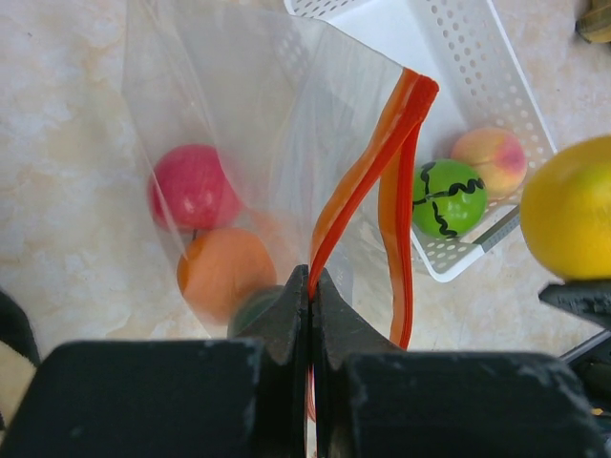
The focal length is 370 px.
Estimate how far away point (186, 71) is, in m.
0.370
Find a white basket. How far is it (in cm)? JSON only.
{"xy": [452, 40], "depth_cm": 42.3}
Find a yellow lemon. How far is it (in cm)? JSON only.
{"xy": [565, 207], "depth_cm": 14.7}
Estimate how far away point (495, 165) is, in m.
0.393
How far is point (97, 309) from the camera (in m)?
0.327
